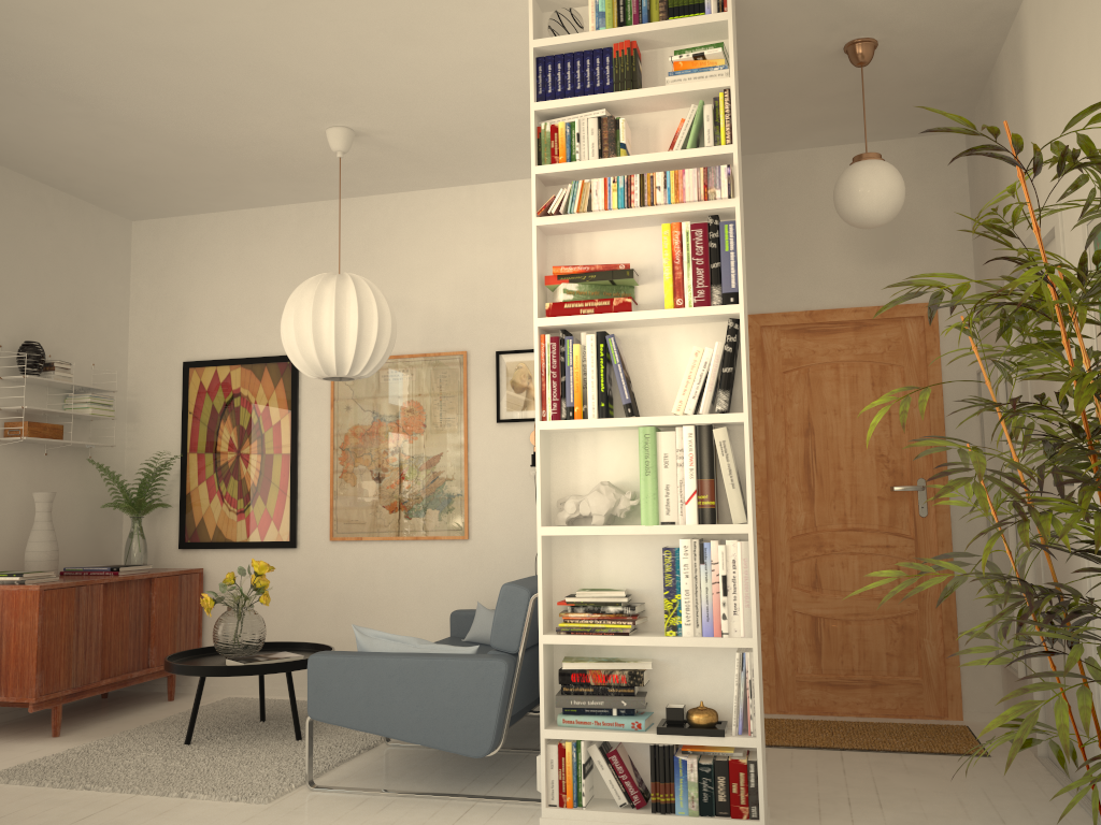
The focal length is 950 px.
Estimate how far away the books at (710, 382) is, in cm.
322.2
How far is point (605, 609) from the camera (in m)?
3.216
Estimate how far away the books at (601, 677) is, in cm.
320.6
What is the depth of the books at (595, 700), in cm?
319.9
